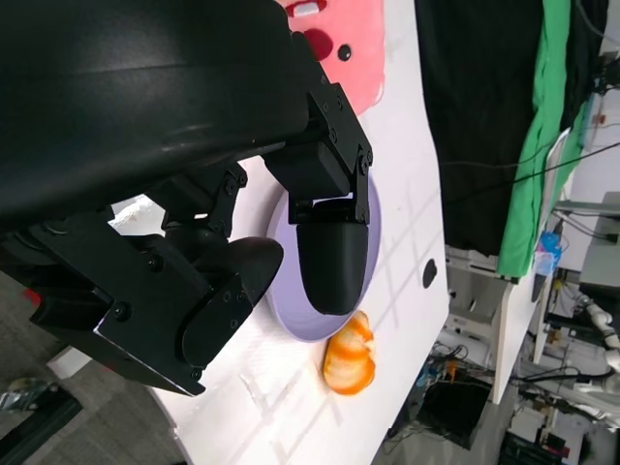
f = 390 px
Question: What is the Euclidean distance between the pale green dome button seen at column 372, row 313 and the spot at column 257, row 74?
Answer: No pale green dome button visible

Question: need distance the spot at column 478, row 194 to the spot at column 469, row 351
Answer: 221.8cm

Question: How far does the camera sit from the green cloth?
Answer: 84.0cm

